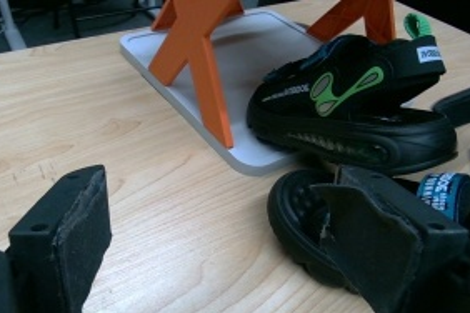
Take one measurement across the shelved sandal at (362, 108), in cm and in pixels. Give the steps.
True size ≈ 12.5 cm
Endpoints: (263, 140), (428, 88)
Size in pixels = √((428 - 263)² + (140 - 88)²) = 173 px
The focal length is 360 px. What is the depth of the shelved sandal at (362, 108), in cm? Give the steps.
Depth = focal length × true size / size in pixels = 360 × 12.5 / 173 = 26.0 cm
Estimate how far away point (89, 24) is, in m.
1.842
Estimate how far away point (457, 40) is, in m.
0.535
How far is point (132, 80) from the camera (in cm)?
38.7
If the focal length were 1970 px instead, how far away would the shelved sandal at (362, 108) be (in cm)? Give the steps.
Depth = focal length × true size / size in pixels = 1970 × 12.5 / 173 = 142.3 cm
